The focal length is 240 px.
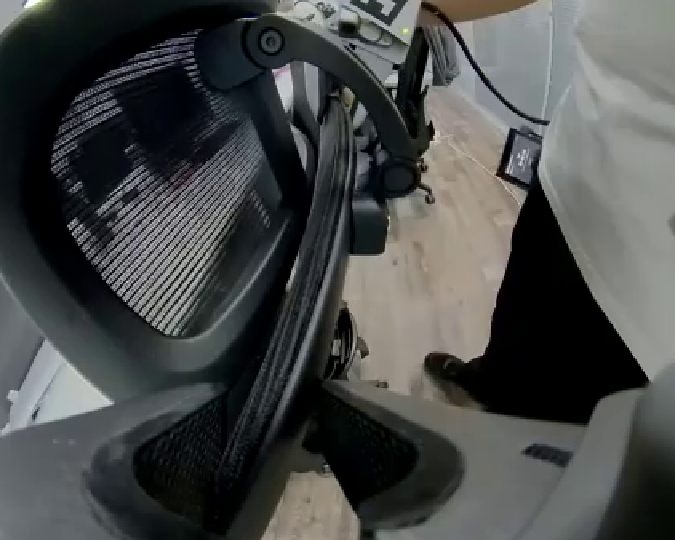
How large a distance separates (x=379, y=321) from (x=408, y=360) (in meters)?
0.235

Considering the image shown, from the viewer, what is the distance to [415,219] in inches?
63.43

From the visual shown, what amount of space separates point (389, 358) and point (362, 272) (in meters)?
0.518

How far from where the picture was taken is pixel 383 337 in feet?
3.894

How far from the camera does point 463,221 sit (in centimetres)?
154.0

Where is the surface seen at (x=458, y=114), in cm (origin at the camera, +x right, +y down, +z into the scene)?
(144.0, -169.9, 242.4)

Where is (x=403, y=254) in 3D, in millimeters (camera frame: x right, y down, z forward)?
(395, -88, 1462)

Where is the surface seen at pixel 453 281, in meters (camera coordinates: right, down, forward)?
(0.627, 0.065, 1.308)

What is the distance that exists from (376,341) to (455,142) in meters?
1.970

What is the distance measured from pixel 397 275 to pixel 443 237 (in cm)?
40.6

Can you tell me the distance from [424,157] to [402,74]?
1075 millimetres

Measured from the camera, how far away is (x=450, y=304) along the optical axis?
1.238 meters

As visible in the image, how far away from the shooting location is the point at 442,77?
1.009m

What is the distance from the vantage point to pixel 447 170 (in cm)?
185.8

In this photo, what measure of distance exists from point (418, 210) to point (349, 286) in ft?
2.458

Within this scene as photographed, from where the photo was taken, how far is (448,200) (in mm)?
1665

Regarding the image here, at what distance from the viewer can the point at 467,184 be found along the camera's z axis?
1.731 metres

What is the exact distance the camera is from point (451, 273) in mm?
1338
